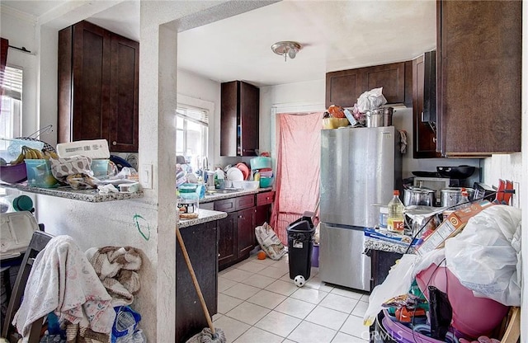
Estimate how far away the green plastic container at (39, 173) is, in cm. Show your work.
Opposite edges: (27, 180), (57, 180)
Physical size ≈ 17.6 cm
Apparent size = 57 − 27 = 30 px
Focal length ≈ 300 px
Depth = focal length × physical size / apparent size = 300 × 17.6 / 30 = 176.0 cm
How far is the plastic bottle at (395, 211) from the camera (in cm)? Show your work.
Opposite edges: (397, 189), (395, 232)
Physical size ≈ 30.3 cm
Apparent size = √((397 − 395)² + (232 − 189)²) = 43 px
Depth = focal length × physical size / apparent size = 300 × 30.3 / 43 = 211.4 cm
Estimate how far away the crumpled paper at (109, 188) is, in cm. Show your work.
Opposite edges: (97, 190), (117, 188)
Physical size ≈ 10.5 cm
Apparent size = √((117 − 97)² + (190 − 188)²) = 20 px
Depth = focal length × physical size / apparent size = 300 × 10.5 / 20 = 157.5 cm
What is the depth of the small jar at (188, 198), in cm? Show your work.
Opposite edges: (188, 183), (188, 213)
Physical size ≈ 21.6 cm
Apparent size = 213 − 183 = 30 px
Depth = focal length × physical size / apparent size = 300 × 21.6 / 30 = 216.0 cm
